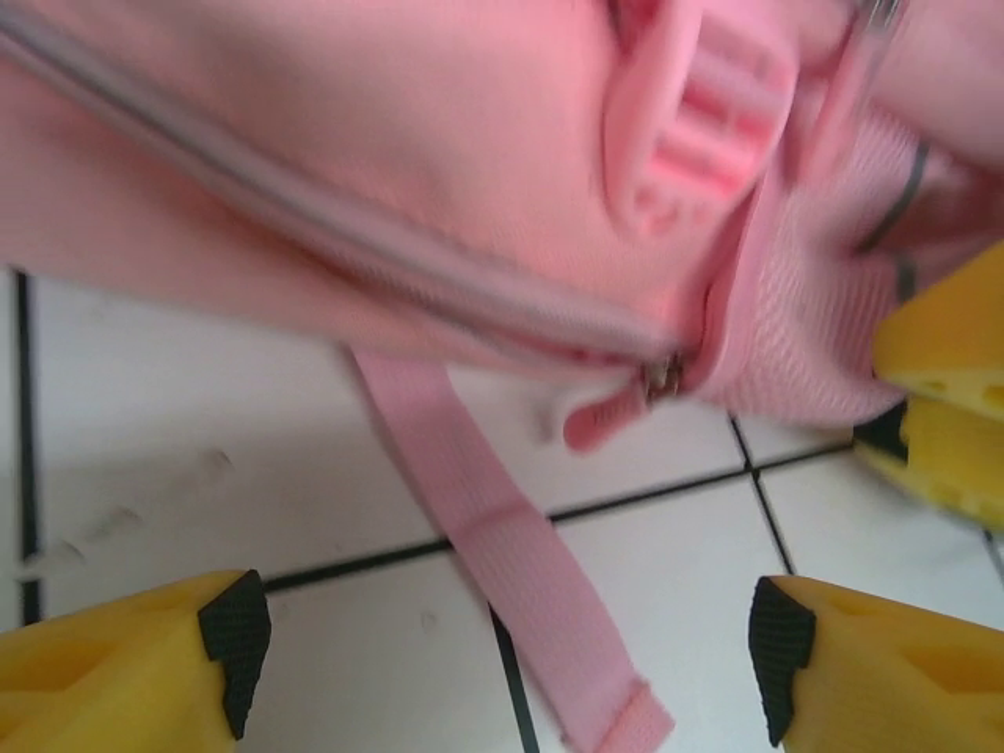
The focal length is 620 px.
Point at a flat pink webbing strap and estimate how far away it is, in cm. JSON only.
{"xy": [471, 518], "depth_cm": 16.6}
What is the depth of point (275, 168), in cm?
10.0
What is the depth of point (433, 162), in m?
0.100
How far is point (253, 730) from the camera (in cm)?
13.1
